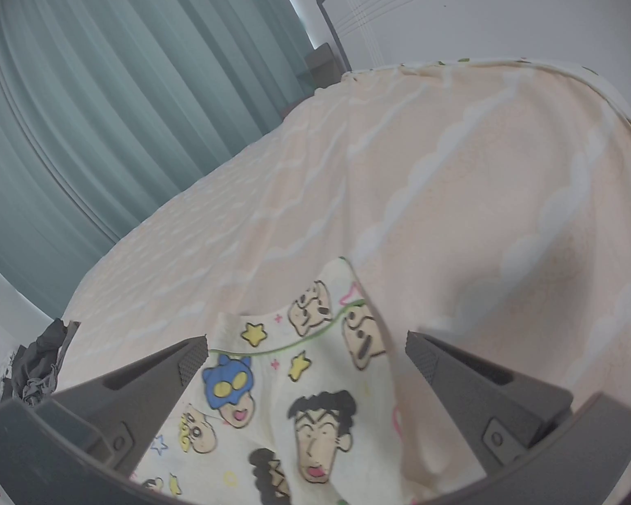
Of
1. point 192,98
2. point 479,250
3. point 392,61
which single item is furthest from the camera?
point 192,98

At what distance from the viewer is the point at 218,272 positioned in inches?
10.56

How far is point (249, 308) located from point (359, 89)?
31.1 cm

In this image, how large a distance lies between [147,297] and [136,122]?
1.135 metres

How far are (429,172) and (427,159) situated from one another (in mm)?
11

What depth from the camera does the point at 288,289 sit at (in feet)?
0.639

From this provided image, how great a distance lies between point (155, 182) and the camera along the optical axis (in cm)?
101.7

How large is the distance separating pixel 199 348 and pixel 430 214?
0.140 m

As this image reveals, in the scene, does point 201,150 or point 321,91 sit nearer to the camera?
point 321,91

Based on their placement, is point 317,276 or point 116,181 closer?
point 317,276

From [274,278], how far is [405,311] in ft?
0.439

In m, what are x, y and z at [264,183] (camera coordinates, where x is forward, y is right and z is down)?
(0.378, -0.095, -0.130)

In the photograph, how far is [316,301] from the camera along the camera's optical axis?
16.8 centimetres

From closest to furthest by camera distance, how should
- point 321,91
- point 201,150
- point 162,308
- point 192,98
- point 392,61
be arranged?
point 162,308
point 321,91
point 392,61
point 192,98
point 201,150

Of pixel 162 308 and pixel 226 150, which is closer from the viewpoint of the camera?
pixel 162 308

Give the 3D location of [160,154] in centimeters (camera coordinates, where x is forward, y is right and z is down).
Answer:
(94.5, -88.8, -54.7)

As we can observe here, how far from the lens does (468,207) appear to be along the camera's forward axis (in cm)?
9.9

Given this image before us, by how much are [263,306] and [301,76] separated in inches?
53.21

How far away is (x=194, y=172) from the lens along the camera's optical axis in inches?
42.52

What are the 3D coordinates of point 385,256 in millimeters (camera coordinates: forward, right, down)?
(137, 46, 3)

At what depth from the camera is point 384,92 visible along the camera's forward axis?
0.191 metres

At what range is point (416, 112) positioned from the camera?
14.0 cm

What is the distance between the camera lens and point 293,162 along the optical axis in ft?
1.026
